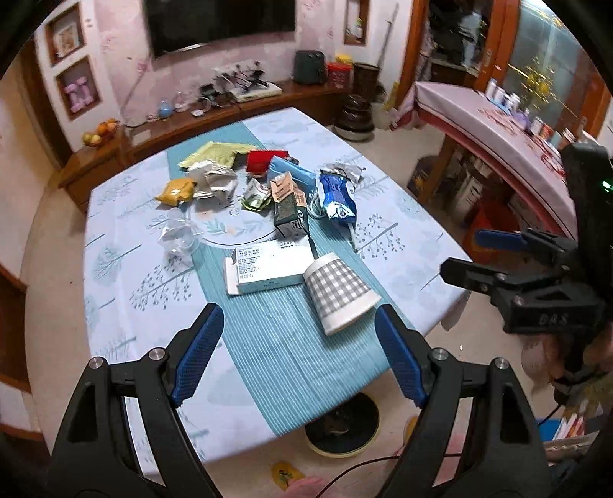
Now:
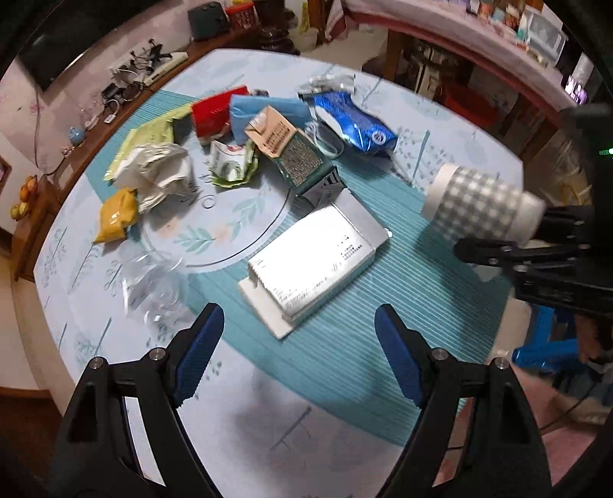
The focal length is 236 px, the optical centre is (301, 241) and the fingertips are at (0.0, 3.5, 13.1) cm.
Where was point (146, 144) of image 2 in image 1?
[214, 161]
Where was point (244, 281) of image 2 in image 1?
[228, 258]
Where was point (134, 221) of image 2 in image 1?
[187, 200]
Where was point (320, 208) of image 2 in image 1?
[288, 240]
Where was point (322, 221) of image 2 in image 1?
[282, 246]
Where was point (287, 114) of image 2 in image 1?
[299, 180]
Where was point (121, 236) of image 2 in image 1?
[174, 204]
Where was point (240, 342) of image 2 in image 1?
[208, 288]
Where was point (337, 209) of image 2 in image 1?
[295, 244]
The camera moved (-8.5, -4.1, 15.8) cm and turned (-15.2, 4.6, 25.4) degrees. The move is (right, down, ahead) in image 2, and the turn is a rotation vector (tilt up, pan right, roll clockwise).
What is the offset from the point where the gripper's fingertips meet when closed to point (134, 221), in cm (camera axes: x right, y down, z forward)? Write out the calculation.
In image 1: (187, 200)
Lens distortion: too large to triangulate
Depth by eye ≈ 22.5 cm
Right of the camera ≈ -19.5 cm
Down from the camera ≈ -2.4 cm
From the fingertips = (right, down, depth) - fingertips = (-19.5, -2.4, 22.5) - (0.0, 3.5, 13.1) = (-19.5, -5.9, 9.4) cm
Between the fingers? no
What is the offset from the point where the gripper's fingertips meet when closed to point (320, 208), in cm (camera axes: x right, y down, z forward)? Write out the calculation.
In image 1: (288, 240)
Lens distortion: small
Corrected for the turn = (288, 240) rotated by (15.2, -4.6, -25.4) degrees = (255, 188)
Shift in x = 255 - 320 = -65 px
Pixels from centre = 255 - 301 = -46 px
Depth = (focal length × move right - pixels from centre × move ahead) / shift = (236 × (-8.5) - (-46) × 15.8) / (-65) = (-2006 - (-726.8)) / (-65) = -1279.2 / (-65) = 19.7 cm
Right of the camera = (x - centre x) × depth / focal length = (320 - 301) × 19.7 / 236 = 1.6 cm
Down from the camera = (y - centre y) × depth / focal length = (208 - 241) × 19.7 / 236 = -2.8 cm
From the fingertips = (right, down, depth) - fingertips = (1.6, -2.8, 19.7) - (0.0, 3.5, 13.1) = (1.6, -6.3, 6.6) cm
Between the fingers? no
